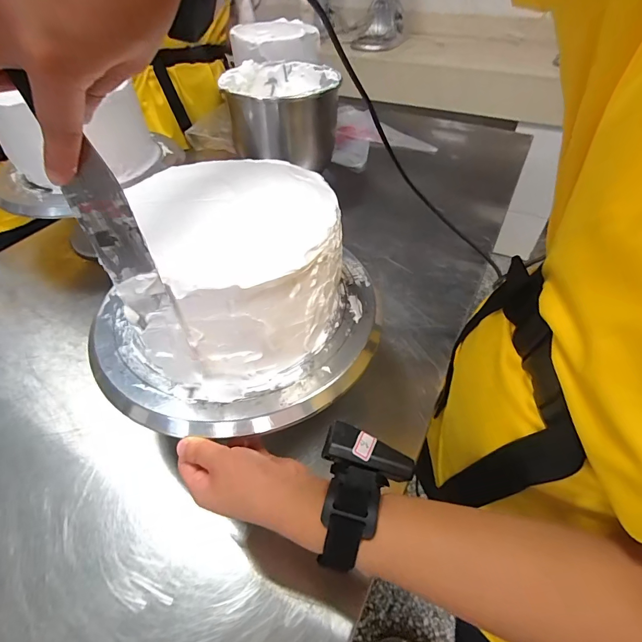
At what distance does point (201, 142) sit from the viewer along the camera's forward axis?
0.920 meters

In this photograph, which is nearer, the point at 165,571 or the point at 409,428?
the point at 165,571

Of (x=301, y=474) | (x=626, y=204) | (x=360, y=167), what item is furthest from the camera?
(x=360, y=167)

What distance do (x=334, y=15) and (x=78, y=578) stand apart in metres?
2.483

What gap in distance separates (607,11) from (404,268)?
0.442 m

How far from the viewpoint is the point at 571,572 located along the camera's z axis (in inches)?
7.95

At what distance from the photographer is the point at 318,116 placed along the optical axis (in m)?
0.725

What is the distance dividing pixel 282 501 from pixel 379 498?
6.7cm

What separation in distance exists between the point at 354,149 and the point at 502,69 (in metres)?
1.195

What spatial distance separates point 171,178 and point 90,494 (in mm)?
333

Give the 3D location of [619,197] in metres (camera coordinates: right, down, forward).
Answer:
(0.148, -0.062, 0.184)

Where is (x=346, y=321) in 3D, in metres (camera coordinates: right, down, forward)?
(0.025, 0.001, 0.371)

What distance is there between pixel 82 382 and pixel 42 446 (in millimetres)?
84

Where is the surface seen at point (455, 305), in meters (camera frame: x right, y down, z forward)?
(0.210, -0.025, 0.577)

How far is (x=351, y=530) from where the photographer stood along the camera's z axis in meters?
0.239

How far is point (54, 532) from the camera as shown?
36.5cm

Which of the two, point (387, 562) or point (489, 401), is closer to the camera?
point (387, 562)

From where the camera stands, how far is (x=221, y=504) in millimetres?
269

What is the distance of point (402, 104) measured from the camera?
162.3cm

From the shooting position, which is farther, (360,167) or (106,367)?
(360,167)

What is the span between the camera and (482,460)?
30.9 cm

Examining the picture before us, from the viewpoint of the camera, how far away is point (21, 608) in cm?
32.7

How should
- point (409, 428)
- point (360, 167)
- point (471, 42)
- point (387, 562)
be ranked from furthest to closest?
1. point (471, 42)
2. point (360, 167)
3. point (409, 428)
4. point (387, 562)
